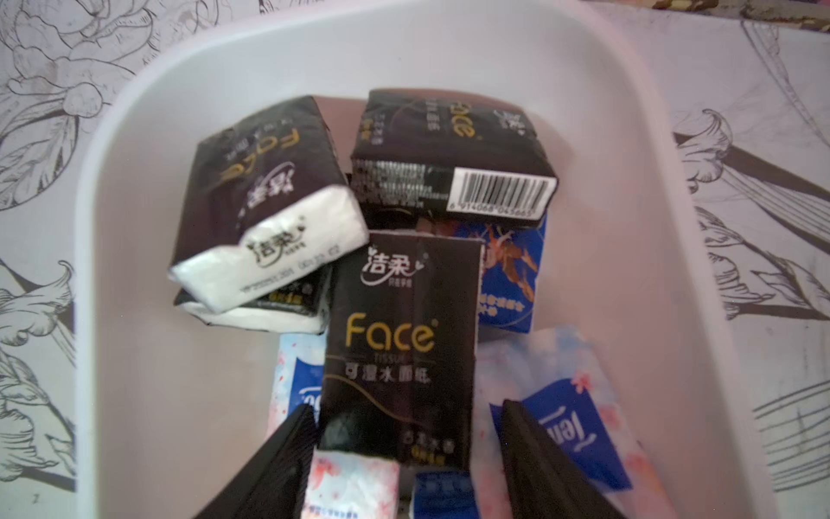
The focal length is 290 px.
In the gripper frame, what's the up/down move from the current aim to the box at (135,225)?
1: 2.2 inches down 2: 2.2 inches up
2: 2.2 inches up
lateral offset of the box at (135,225) from the gripper fingers?
1: 3.3 inches right 2: 3.3 inches left
2: 3.3 inches left
